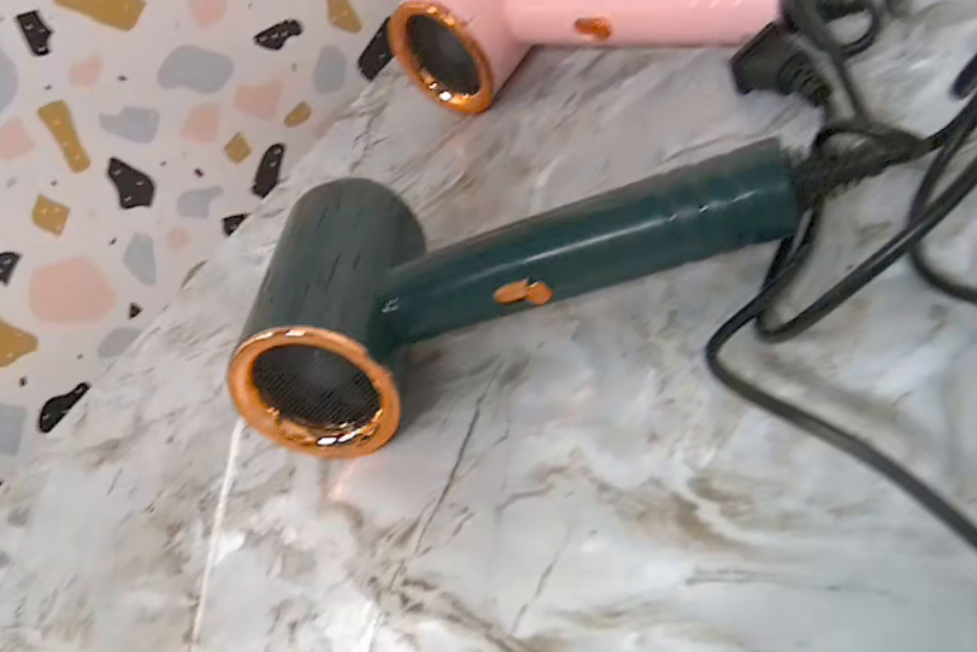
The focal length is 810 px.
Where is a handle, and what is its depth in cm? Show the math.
Location: (722, 205)
Edge pixels: (383, 318), (793, 182)
Size in pixels = √((793 - 383)² + (318 - 182)²) = 432 px
Actual size ≈ 16.2 cm
Depth = focal length × actual size / size in pixels = 810 × 16.2 / 432 = 30.4 cm
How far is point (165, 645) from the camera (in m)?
0.362
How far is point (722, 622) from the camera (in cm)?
23.3
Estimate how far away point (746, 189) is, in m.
0.281
